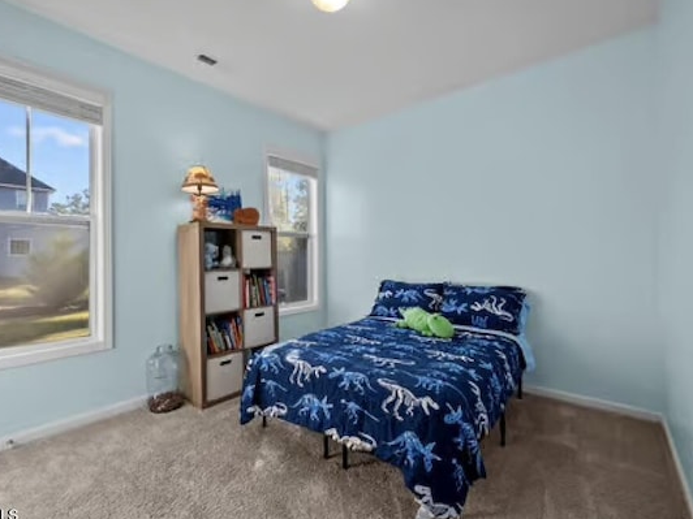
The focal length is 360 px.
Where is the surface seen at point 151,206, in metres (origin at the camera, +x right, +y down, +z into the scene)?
(-1.52, -0.41, 2.64)

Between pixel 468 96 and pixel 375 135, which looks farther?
pixel 375 135

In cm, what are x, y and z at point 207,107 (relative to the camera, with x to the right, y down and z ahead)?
(-122, -133, 301)

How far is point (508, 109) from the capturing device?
3.10 metres

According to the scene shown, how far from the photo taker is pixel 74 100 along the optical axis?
2220 mm

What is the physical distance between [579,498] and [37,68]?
3737mm

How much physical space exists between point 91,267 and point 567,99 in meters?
3.70

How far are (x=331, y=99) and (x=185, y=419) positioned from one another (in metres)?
2.98

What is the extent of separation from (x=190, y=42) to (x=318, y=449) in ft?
9.16

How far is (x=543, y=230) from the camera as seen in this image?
9.64ft

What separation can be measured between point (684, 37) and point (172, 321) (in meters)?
3.49

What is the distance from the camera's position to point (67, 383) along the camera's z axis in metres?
2.18

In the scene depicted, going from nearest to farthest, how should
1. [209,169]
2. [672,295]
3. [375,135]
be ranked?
[672,295] → [209,169] → [375,135]

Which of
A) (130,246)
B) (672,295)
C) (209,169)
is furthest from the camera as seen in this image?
(209,169)

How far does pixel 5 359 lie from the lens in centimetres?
192

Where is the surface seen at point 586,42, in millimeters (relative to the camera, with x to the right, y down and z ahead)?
(1685, -1540, 2682)

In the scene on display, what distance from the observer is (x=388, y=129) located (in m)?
3.78

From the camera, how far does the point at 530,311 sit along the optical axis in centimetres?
299

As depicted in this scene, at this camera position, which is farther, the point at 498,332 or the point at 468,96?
the point at 468,96

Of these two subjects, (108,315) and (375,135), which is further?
(375,135)

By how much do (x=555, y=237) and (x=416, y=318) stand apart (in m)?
1.26

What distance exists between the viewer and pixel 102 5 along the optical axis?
2.00m

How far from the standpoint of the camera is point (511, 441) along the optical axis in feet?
7.29
